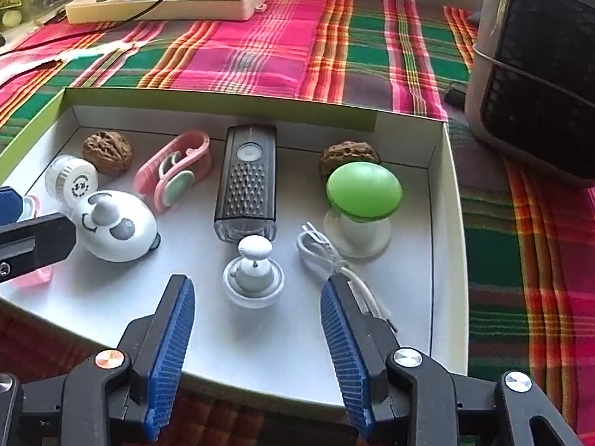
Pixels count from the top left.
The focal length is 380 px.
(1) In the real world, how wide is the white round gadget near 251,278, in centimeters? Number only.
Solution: 2.4
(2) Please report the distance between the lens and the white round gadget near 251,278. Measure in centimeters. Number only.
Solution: 15.0
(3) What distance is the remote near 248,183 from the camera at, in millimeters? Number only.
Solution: 175
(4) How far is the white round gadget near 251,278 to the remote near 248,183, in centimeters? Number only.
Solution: 4.5
